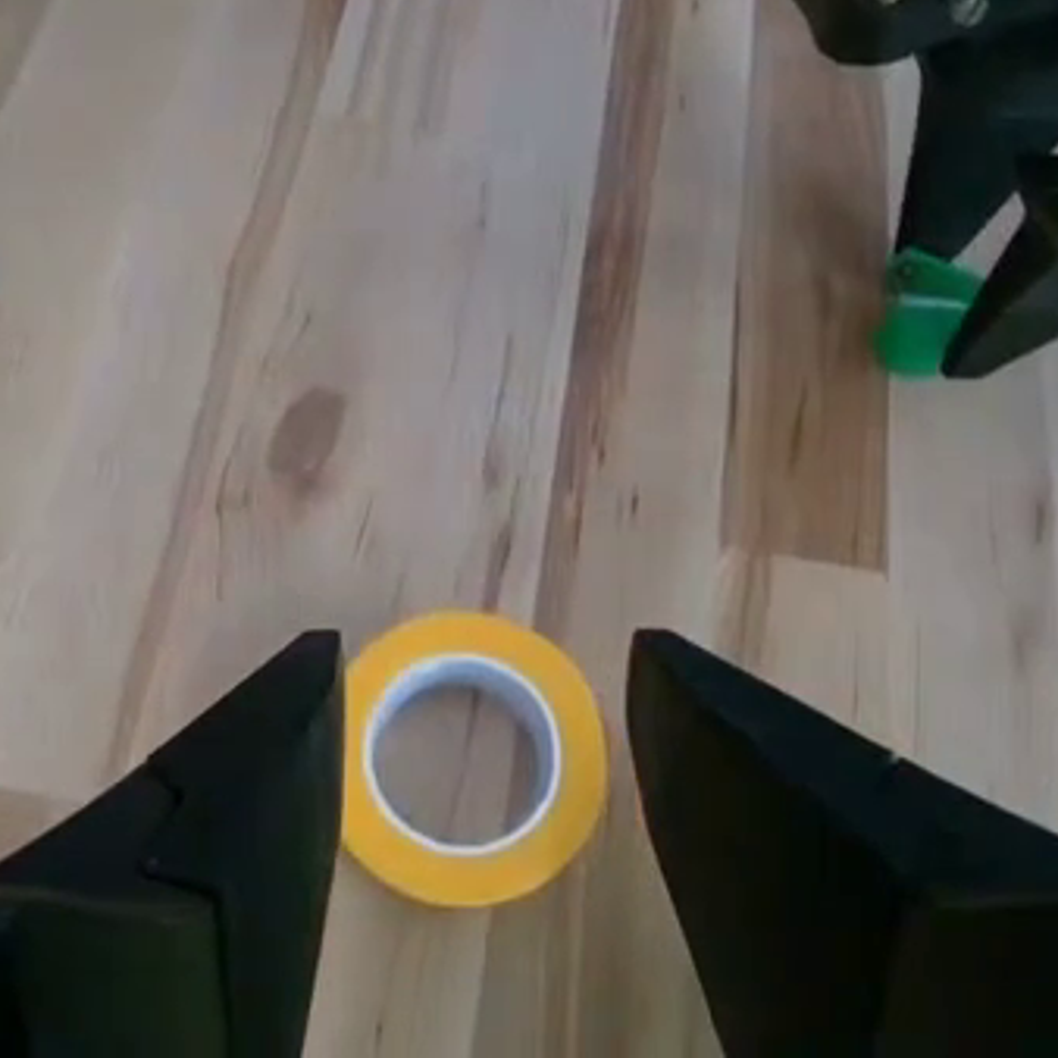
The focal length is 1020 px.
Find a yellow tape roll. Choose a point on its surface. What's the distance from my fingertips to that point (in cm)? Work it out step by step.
Where the fingertips would meet: at (504, 668), depth: about 10.9 cm
Yellow tape roll: at (452, 649), depth: about 22.4 cm
Ahead = object depth - fingertip depth = 22.4 - 10.9 = 11.5 cm
Right of the fingertips: about 0.0 cm
Down from the fingertips: about 1.6 cm
Distance = sqrt(ahead^2 + right^2 + down^2) = sqrt(11.5^2 + 0.0^2 + 1.6^2) = 11.6 cm
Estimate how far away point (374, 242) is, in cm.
29.6
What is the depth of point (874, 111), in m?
0.320
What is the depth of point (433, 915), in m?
0.227
